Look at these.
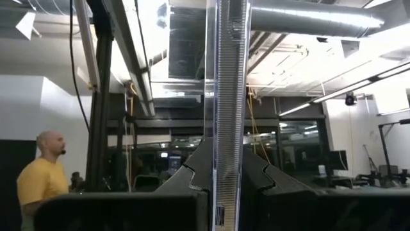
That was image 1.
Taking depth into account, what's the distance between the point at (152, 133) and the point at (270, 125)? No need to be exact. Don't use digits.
Two hundred seventy-two centimetres

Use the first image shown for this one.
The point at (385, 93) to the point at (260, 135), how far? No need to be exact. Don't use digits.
Two hundred sixty-six centimetres

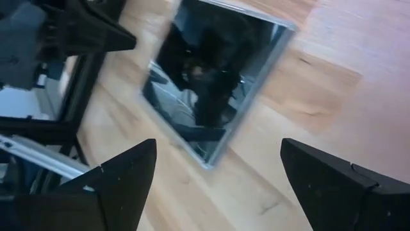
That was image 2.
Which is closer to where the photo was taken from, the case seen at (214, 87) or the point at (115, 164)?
The point at (115, 164)

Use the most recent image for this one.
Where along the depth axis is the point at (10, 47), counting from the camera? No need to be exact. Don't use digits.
Thirteen centimetres

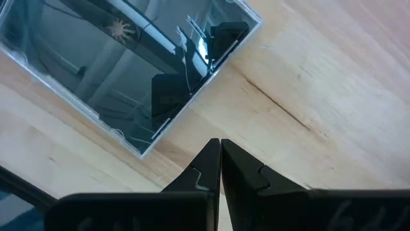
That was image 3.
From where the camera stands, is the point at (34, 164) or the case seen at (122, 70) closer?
The case seen at (122, 70)

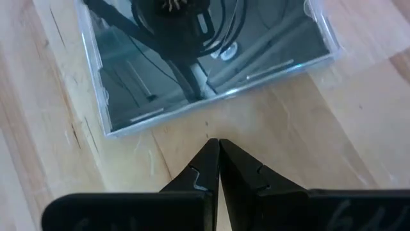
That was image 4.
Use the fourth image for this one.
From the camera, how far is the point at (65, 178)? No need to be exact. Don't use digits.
Twelve centimetres

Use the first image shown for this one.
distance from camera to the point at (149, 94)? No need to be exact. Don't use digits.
Two hundred ninety-seven centimetres

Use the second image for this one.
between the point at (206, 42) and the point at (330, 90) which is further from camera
The point at (206, 42)

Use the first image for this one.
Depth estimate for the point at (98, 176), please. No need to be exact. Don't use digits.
Fifty-four centimetres

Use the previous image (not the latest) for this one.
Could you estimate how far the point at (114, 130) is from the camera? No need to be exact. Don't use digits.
Sixteen centimetres

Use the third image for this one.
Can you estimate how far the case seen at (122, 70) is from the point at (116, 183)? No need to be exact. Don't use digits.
Nine centimetres

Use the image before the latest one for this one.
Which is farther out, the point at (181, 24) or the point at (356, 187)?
The point at (356, 187)

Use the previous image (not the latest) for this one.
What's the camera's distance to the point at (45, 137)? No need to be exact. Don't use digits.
Seventeen centimetres

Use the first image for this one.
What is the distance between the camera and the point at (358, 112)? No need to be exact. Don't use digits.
Four hundred forty-nine centimetres

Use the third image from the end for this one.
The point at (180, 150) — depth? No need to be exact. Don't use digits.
Twenty centimetres

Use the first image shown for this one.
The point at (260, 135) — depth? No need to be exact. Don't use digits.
Four hundred eighty-four centimetres

